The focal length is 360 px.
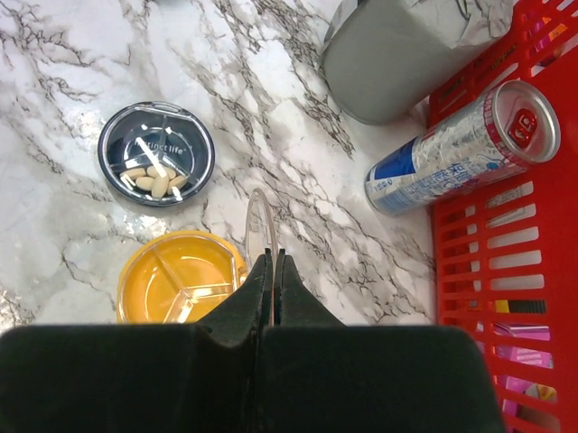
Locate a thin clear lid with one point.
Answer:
(261,221)

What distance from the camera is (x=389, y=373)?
3.1 cm

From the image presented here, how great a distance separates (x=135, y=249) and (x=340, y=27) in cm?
22.9

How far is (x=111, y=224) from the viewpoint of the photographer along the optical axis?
23.6cm

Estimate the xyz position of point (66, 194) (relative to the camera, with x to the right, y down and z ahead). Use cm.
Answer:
(-14.8, -1.6, 23.1)

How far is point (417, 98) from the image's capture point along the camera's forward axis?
29.3 cm

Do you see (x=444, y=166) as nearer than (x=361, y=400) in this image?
No

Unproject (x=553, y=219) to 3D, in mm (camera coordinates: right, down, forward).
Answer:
(155, 1, 207)

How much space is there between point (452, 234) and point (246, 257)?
0.564 feet

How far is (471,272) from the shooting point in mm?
266

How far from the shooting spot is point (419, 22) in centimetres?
22.4

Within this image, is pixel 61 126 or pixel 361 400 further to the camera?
pixel 61 126

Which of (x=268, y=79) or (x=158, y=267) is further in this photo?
(x=268, y=79)

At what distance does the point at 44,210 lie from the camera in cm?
22.4

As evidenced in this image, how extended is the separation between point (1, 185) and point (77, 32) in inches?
4.88

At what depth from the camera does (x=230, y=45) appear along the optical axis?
0.298 metres

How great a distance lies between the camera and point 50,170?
0.230 m

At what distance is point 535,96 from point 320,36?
200mm
